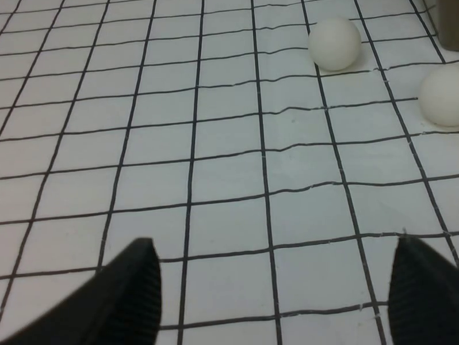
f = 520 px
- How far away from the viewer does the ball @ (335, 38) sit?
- Maybe 38.5 centimeters.
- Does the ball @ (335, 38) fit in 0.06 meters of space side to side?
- yes
